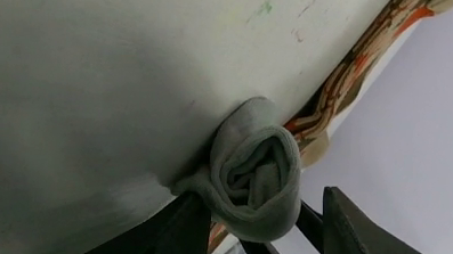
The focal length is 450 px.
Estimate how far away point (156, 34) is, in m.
0.078
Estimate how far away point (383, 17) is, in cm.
25.7
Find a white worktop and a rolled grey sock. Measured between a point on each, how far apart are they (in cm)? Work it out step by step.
White worktop: pixel (91, 11), depth ~ 6.1 cm
Rolled grey sock: pixel (255, 171), depth ~ 14.3 cm
Offset across the image ~ 3.3 cm
Depth offset = 14.3 - 6.1 = 8.2 cm
Total distance = sqrt(offset across the image**2 + depth offset**2) = sqrt(3.3**2 + 8.2**2) = 8.8 cm
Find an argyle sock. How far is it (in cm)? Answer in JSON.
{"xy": [377, 46], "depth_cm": 27.0}
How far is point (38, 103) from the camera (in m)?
0.064
